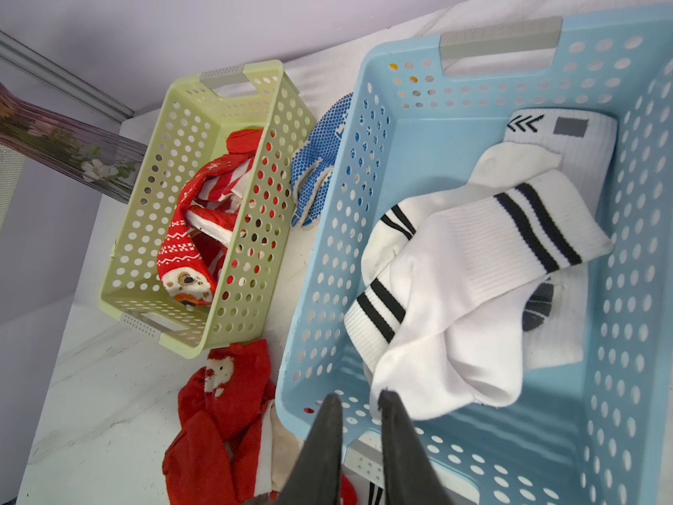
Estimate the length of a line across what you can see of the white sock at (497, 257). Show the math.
True size ≈ 21.3 cm
Opposite edges: (371, 397), (567, 180)
Size in the image = √((567 - 371)² + (397 - 180)²) = 292 px
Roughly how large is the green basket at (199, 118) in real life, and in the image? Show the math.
True size ≈ 29.5 cm
Opposite edges: (171, 349), (248, 64)
Size in the image = √((248 - 171)² + (349 - 64)²) = 295 px
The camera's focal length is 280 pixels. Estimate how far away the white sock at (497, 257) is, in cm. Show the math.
Depth = focal length · true size / size in the image = 280 · 21.3 / 292 = 20.4 cm
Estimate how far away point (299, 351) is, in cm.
22.4
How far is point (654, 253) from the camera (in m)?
0.15
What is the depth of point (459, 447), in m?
0.21
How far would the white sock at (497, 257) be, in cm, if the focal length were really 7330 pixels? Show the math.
Depth = focal length · true size / size in the image = 7330 · 21.3 / 292 = 534.7 cm
